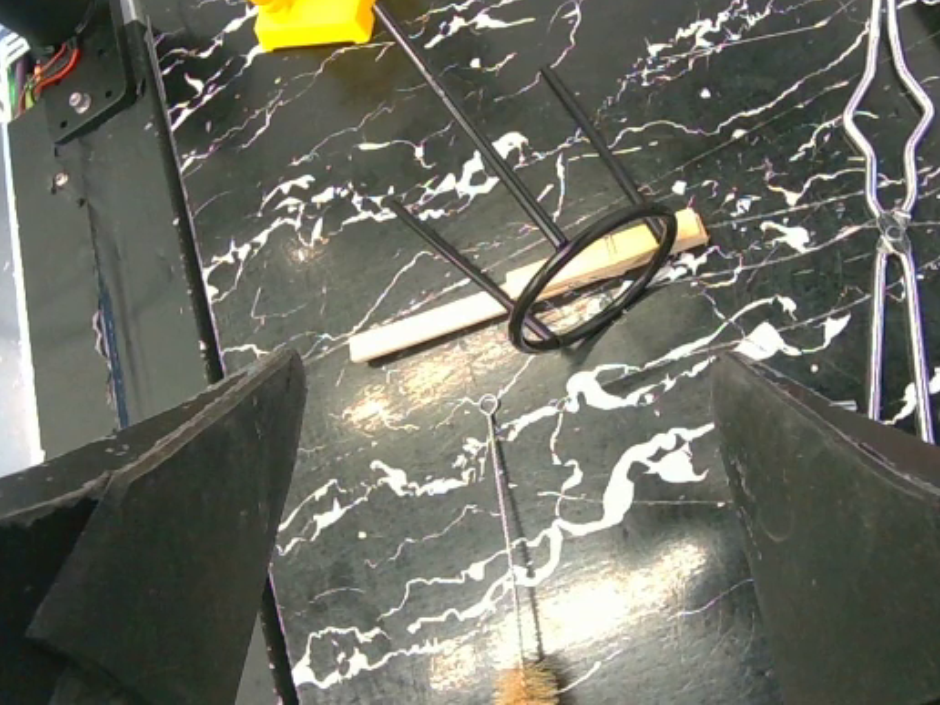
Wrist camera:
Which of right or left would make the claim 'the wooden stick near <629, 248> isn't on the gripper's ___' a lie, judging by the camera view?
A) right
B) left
A
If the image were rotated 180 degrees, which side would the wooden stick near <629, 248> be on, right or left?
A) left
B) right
A
